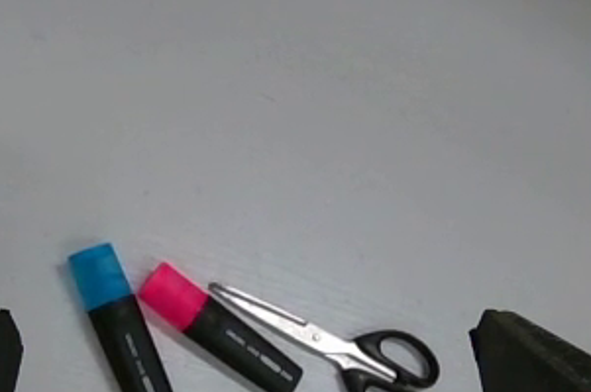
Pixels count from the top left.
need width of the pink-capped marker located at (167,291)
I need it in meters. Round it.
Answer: 0.03
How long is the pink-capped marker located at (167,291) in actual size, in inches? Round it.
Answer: 4
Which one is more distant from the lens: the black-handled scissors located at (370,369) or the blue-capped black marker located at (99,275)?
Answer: black-handled scissors
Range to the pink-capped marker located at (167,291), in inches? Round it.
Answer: 17
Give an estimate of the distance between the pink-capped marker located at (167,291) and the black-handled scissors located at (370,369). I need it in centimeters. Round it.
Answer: 14
